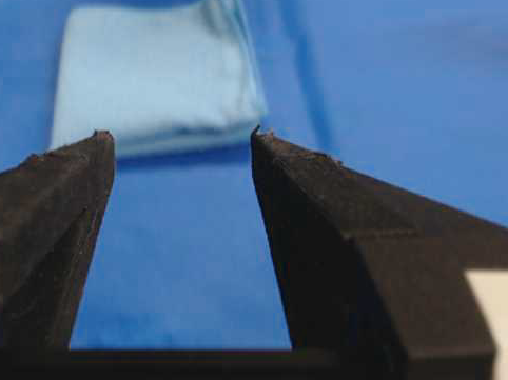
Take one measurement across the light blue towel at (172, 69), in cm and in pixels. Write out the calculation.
Actual size ≈ 15.1 cm
Opposite edges: (56, 89), (254, 55)
Size in the image = √((254 − 56)² + (89 − 55)²) = 201 px
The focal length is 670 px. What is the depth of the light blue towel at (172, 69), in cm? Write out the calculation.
Distance = focal length × actual size / size in the image = 670 × 15.1 / 201 = 50.3 cm
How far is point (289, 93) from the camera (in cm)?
48.0
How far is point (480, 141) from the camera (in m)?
0.432
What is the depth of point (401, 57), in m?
0.494
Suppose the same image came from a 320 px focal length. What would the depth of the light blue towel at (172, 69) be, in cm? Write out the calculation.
Distance = focal length × actual size / size in the image = 320 × 15.1 / 201 = 24.0 cm
